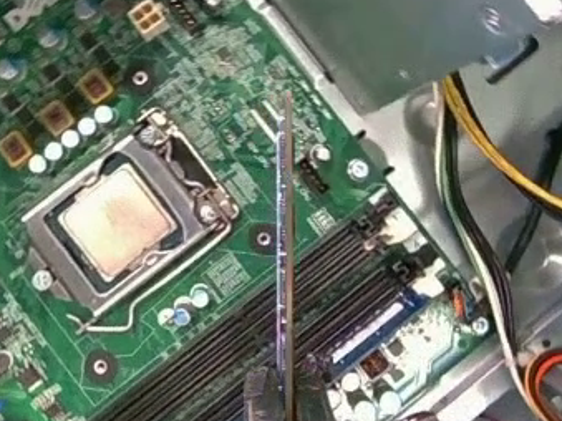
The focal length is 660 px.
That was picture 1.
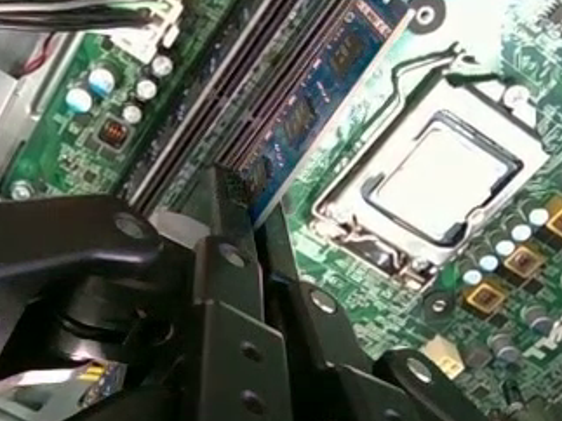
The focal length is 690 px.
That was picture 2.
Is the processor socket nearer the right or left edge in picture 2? right
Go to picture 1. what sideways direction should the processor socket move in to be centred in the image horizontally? right
